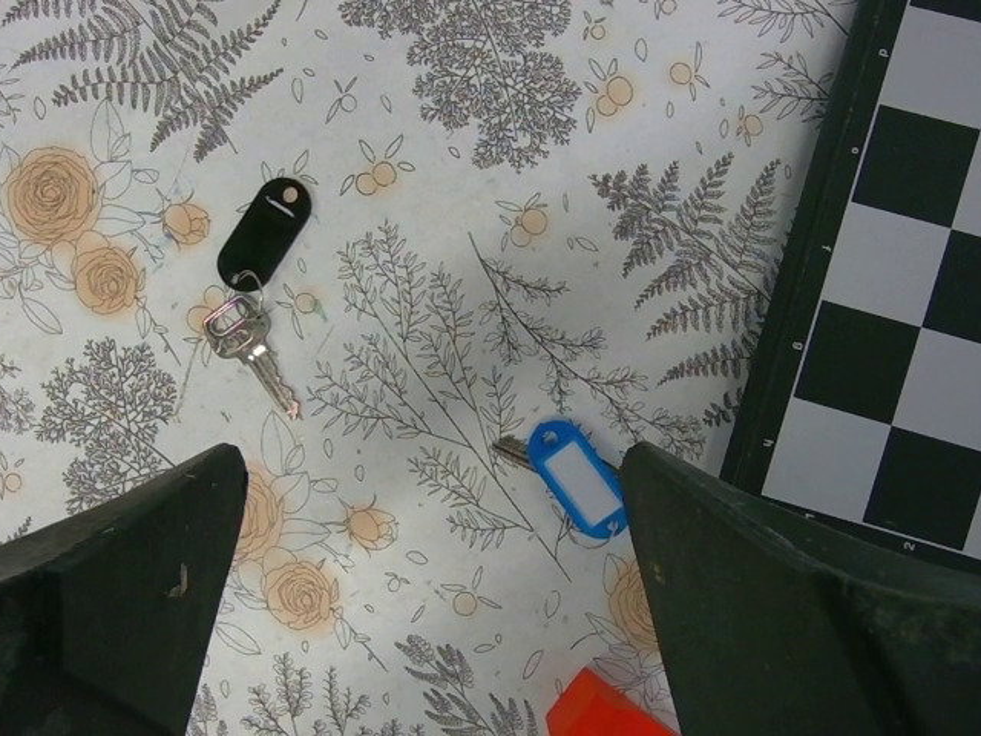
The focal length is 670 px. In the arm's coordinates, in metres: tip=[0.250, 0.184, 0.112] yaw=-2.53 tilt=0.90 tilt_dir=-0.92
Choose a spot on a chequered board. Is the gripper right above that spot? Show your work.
Chequered board: pixel (960, 293)
Where the gripper would land: (450, 429)
Gap right in the image ≈ 0.178 m
Gap up in the image ≈ 0.047 m
Image right, in the arm's axes = (cos(yaw), sin(yaw)) = (cos(-2.53), sin(-2.53)) = (-0.819, -0.574)
Image up, in the arm's axes = (-sin(yaw), cos(yaw)) = (0.574, -0.819)
Move = gap right × image right + gap up × image up = 0.178 × (-0.819, -0.574) + 0.047 × (0.574, -0.819) = (-0.119, -0.141) m
New position = tip + move = (0.250, 0.184) + (-0.119, -0.141) = (0.131, 0.043) m
Length of the move = √((-0.119)² + (-0.141)²) = 0.185 m
Lined up (within 0.02 m)? 0.185 ≥ 0.02, so no
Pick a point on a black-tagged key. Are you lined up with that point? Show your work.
Black-tagged key: pixel (264, 233)
Where the gripper would land: (450, 429)
Gap right in the image ≈ -0.072 m
Gap up in the image ≈ 0.077 m
Image right, in the arm's axes = (cos(yaw), sin(yaw)) = (cos(-2.53), sin(-2.53)) = (-0.819, -0.574)
Image up, in the arm's axes = (-sin(yaw), cos(yaw)) = (0.574, -0.819)
Move = gap right × image right + gap up × image up = -0.072 × (-0.819, -0.574) + 0.077 × (0.574, -0.819) = (0.103, -0.022) m
New position = tip + move = (0.250, 0.184) + (0.103, -0.022) = (0.353, 0.162) m
Length of the move = √(0.103² + (-0.022)²) = 0.105 m
Lined up (within 0.02 m)? 0.105 ≥ 0.02, so no
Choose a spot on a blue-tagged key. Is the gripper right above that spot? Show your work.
Blue-tagged key: pixel (578, 480)
Where the gripper would land: (450, 429)
Gap right in the image ≈ 0.048 m
Gap up in the image ≈ -0.019 m
Image right, in the arm's axes = (cos(yaw), sin(yaw)) = (cos(-2.53), sin(-2.53)) = (-0.819, -0.574)
Image up, in the arm's axes = (-sin(yaw), cos(yaw)) = (0.574, -0.819)
Move = gap right × image right + gap up × image up = 0.048 × (-0.819, -0.574) + (-0.019) × (0.574, -0.819) = (-0.050, -0.012) m
New position = tip + move = (0.250, 0.184) + (-0.050, -0.012) = (0.200, 0.172) m
Length of the move = √((-0.050)² + (-0.012)²) = 0.051 m
Lined up (within 0.02 m)? 0.051 ≥ 0.02, so no
